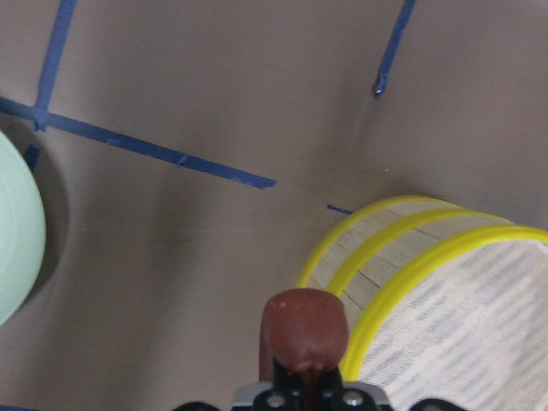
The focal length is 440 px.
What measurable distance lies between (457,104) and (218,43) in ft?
0.713

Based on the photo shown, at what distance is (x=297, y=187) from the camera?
1.234 ft

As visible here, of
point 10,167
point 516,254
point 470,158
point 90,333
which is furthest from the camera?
point 470,158

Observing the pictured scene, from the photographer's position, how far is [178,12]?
0.319 metres

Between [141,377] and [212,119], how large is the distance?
0.790ft

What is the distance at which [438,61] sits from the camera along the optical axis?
375mm

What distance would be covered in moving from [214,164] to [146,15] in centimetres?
11.9

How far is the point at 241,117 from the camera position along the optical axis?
1.143ft

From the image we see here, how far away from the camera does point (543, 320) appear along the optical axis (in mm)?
367

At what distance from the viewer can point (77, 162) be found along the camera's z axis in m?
0.331

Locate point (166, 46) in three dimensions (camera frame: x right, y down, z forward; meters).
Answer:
(-0.080, -0.118, 0.323)

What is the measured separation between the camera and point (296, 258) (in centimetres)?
39.5

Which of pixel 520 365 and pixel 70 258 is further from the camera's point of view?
pixel 520 365

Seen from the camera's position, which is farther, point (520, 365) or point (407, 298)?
point (520, 365)

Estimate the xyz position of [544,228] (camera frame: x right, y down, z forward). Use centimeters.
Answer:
(28.4, 2.4, 45.5)

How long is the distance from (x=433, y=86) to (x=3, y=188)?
0.355m

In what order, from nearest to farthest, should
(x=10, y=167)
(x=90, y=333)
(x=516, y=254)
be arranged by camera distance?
(x=10, y=167) < (x=516, y=254) < (x=90, y=333)

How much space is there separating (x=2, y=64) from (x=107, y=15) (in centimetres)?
8.0

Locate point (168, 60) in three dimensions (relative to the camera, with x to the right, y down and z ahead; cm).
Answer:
(-7.9, -10.8, 32.6)

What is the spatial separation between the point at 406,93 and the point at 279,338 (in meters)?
0.292

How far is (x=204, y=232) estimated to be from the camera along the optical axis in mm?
368

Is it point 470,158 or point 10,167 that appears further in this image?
point 470,158

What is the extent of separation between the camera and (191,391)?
16.05 inches
